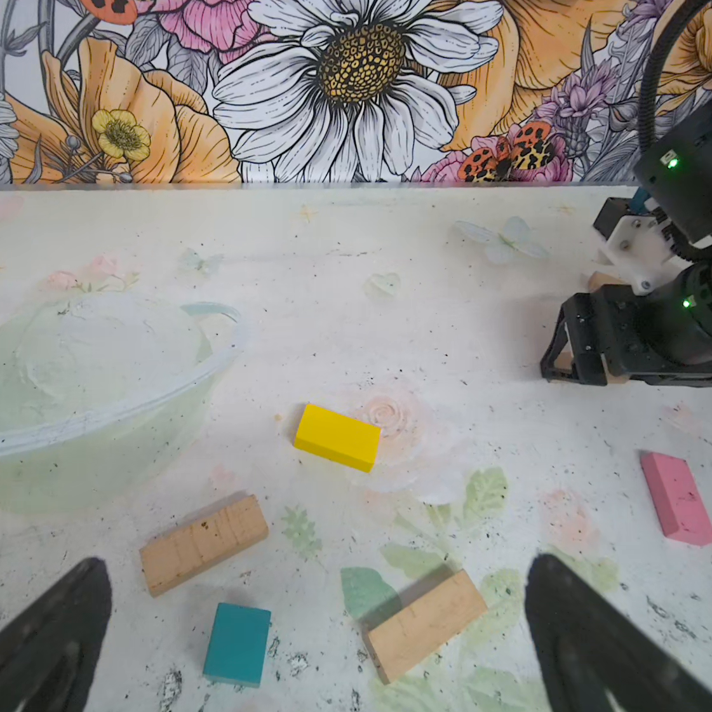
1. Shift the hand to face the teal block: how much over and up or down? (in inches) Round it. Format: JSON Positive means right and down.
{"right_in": -2, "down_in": 6}
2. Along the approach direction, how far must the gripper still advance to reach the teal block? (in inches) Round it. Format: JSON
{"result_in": 3}
